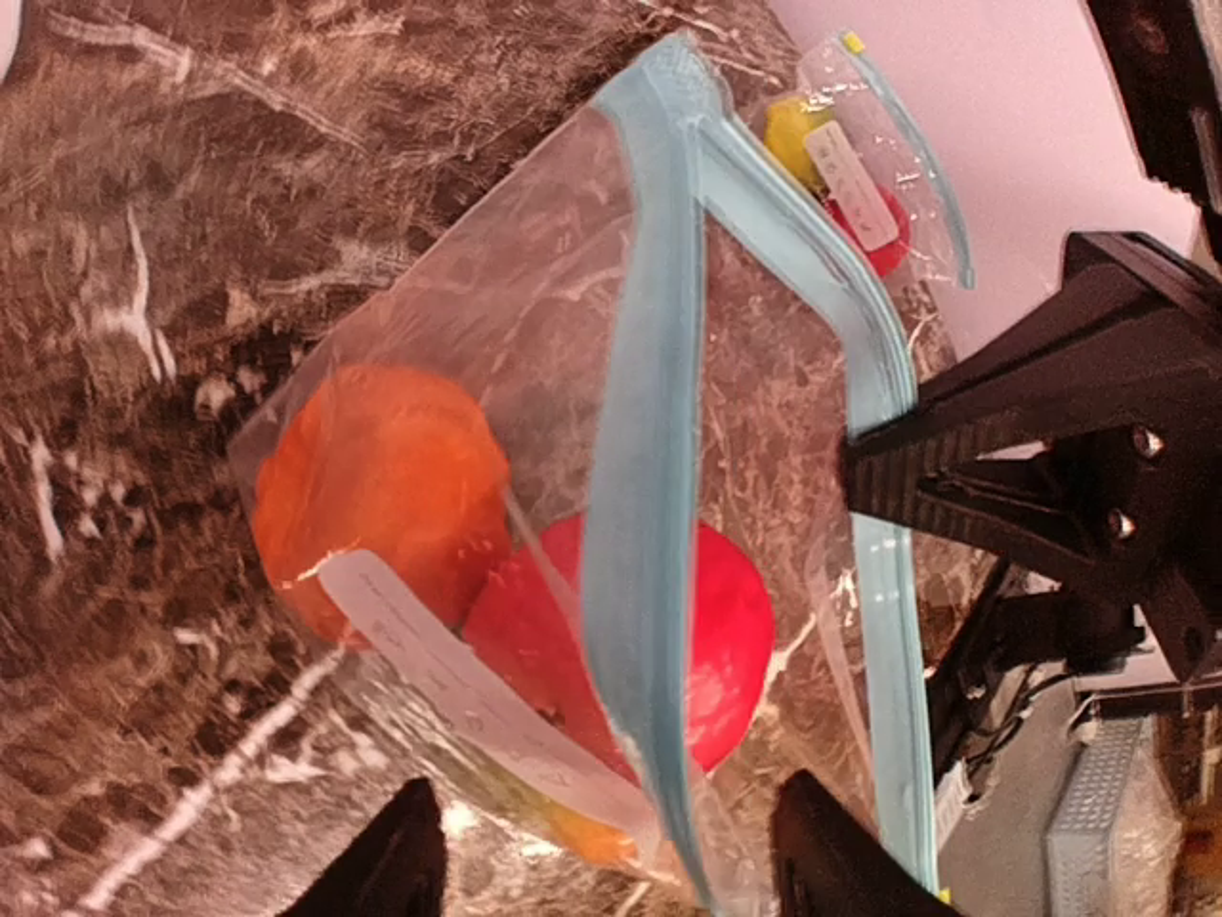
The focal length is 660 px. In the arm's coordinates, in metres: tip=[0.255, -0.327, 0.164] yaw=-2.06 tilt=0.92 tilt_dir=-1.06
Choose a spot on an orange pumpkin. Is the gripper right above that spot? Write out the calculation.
Orange pumpkin: pixel (388, 467)
Spot straight below the gripper: (366, 727)
Offset right in the picture ≈ -0.018 m, ignoring height (the point only appears right of the landing spot because of the viewpoint)
Offset up in the picture ≈ 0.071 m
Picture right, in the arm's axes = (cos(yaw), sin(yaw)) = (cos(-2.06), sin(-2.06)) = (-0.470, -0.883)
Picture up, in the arm's axes = (-sin(yaw), cos(yaw)) = (0.883, -0.470)
Move = offset right × picture right + offset up × picture up = -0.018 × (-0.470, -0.883) + 0.071 × (0.883, -0.470) = (0.071, -0.017) m
Goal = tip + move = (0.255, -0.327) + (0.071, -0.017) = (0.326, -0.344) m
Length of the move = √(0.071² + (-0.017)²) = 0.073 m
Lined up (within 0.02 m)? 0.073 ≥ 0.02, so no
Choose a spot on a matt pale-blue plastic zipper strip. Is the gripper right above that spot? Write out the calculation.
Matt pale-blue plastic zipper strip: pixel (871, 75)
Spot straight below the gripper: (366, 727)
Offset right in the picture ≈ 0.233 m
Offset up in the picture ≈ 0.365 m
Picture right, in the arm's axes = (cos(yaw), sin(yaw)) = (cos(-2.06), sin(-2.06)) = (-0.470, -0.883)
Picture up, in the arm's axes = (-sin(yaw), cos(yaw)) = (0.883, -0.470)
Move = offset right × picture right + offset up × picture up = 0.233 × (-0.470, -0.883) + 0.365 × (0.883, -0.470) = (0.213, -0.377) m
Goal = tip + move = (0.255, -0.327) + (0.213, -0.377) = (0.468, -0.704) m
Length of the move = √(0.213² + (-0.377)²) = 0.433 m
Lined up (within 0.02 m)? 0.433 ≥ 0.02, so no
